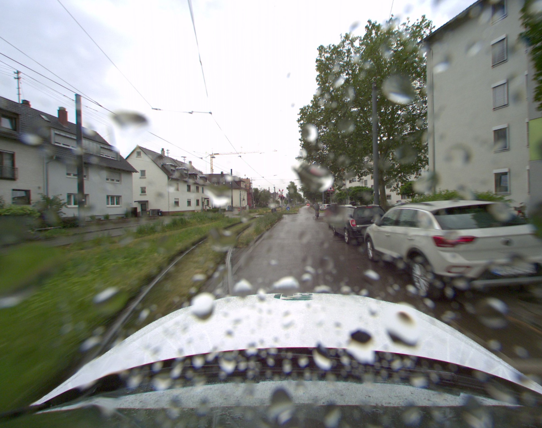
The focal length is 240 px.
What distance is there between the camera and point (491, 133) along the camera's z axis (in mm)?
13663

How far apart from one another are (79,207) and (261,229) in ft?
71.0

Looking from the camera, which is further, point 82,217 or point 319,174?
point 319,174

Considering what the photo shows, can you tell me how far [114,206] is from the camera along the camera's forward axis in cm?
2918

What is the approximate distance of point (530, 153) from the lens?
10533 millimetres

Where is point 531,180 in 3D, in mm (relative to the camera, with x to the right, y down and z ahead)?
(12869, -1615, 10564)

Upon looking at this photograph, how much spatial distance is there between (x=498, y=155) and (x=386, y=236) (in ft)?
48.5

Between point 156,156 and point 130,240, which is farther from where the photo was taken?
point 156,156

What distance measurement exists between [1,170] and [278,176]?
29.7 meters

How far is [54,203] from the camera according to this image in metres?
20.8

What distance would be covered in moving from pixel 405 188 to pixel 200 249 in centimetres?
4056

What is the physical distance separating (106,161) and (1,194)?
10382mm

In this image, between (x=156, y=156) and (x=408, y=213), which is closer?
(x=408, y=213)

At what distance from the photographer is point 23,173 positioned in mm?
19923

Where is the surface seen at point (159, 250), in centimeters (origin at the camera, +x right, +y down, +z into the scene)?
(-373, 119, 842)

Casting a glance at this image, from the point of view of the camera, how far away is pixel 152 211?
130 feet

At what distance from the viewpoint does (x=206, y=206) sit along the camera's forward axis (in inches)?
2219

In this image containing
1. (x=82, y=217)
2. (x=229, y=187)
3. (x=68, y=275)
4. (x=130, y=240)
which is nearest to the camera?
(x=68, y=275)

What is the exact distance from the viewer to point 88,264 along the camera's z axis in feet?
18.3

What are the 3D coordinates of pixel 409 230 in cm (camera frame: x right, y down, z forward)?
(254, 31, 415)

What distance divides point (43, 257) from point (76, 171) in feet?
66.2

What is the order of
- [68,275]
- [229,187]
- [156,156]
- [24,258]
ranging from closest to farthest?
[68,275] < [24,258] < [156,156] < [229,187]

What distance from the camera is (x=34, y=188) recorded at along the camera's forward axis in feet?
67.9
